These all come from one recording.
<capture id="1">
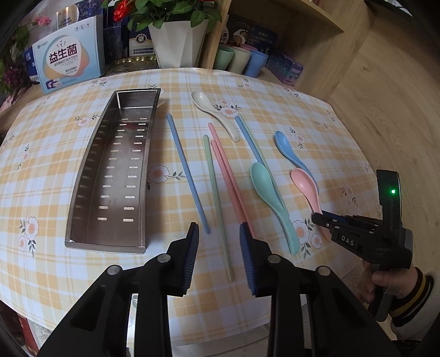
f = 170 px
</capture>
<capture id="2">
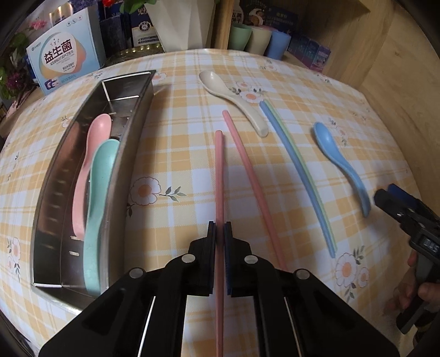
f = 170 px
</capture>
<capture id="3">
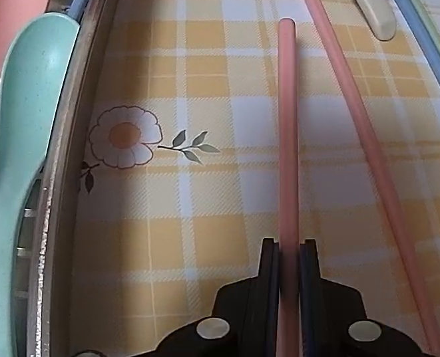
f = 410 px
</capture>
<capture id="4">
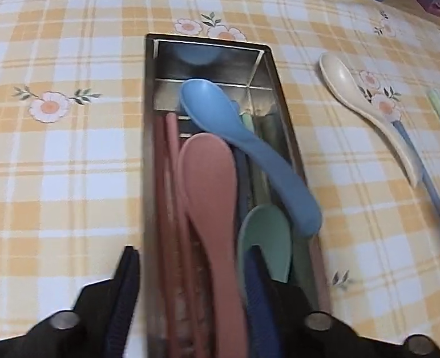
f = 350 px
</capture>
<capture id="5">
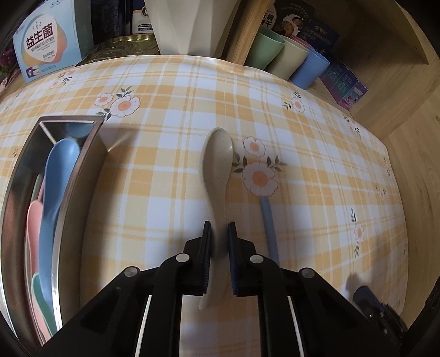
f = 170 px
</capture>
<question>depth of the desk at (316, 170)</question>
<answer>approximately 19cm</answer>
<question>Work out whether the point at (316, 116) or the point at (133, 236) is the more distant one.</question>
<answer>the point at (316, 116)</answer>
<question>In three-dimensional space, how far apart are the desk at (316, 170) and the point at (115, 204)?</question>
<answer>approximately 23cm</answer>
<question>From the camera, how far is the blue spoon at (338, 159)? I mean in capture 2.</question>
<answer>approximately 19cm</answer>
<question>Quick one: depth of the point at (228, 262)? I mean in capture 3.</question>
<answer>approximately 15cm</answer>
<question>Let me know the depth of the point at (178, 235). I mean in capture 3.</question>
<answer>approximately 15cm</answer>
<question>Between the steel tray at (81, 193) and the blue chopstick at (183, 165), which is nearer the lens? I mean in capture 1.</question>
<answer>the steel tray</answer>
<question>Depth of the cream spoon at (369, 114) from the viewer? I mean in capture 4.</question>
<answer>approximately 29cm</answer>
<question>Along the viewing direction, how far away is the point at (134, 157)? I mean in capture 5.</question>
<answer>approximately 14cm</answer>
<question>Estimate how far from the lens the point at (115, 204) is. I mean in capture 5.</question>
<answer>approximately 12cm</answer>
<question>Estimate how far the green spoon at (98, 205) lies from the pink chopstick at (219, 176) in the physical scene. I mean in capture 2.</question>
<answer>approximately 12cm</answer>
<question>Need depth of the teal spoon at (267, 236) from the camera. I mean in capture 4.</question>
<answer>approximately 20cm</answer>
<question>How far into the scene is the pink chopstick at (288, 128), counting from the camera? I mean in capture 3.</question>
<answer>approximately 17cm</answer>
